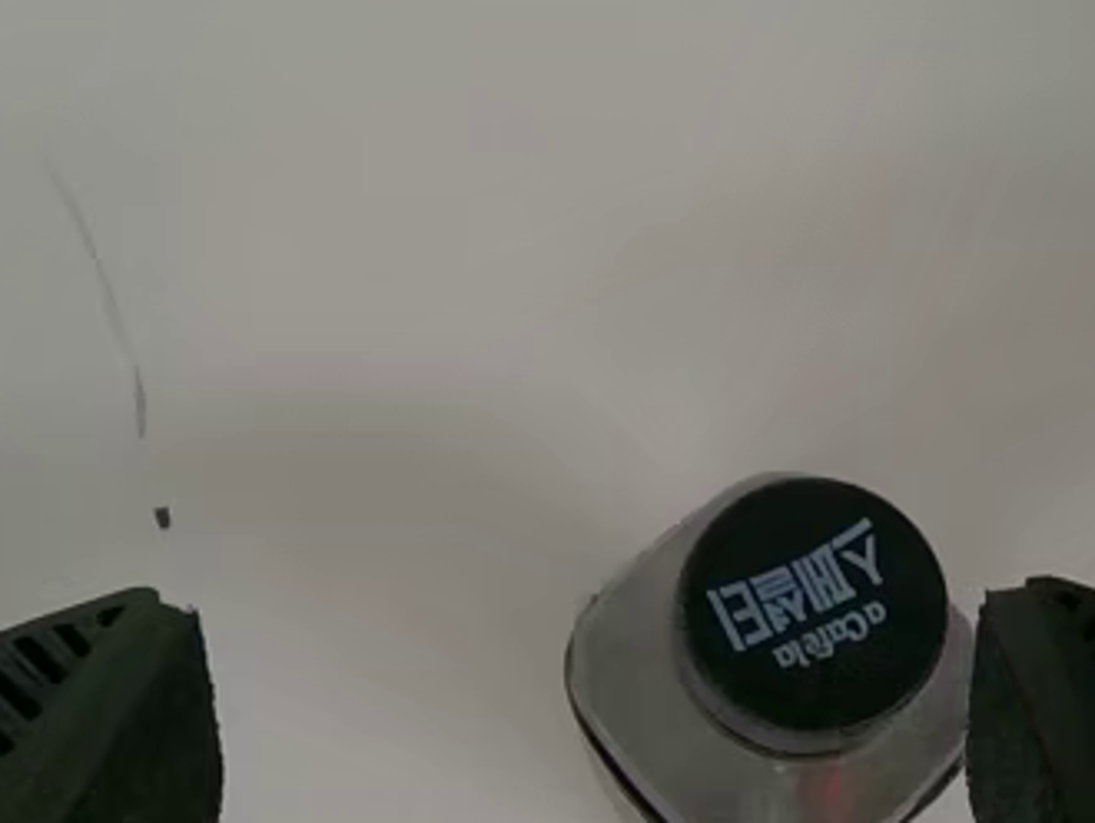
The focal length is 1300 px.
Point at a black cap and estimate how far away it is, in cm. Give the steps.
Location: (817, 608)
Endpoints: (681, 607), (947, 607)
Apparent span = 947 − 681 = 266 px
Physical span ≈ 3.8 cm
Depth = focal length × physical span / apparent span = 1300 × 3.8 / 266 = 18.6 cm
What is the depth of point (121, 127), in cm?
39.7
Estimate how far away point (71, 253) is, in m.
0.38
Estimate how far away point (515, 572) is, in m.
0.36
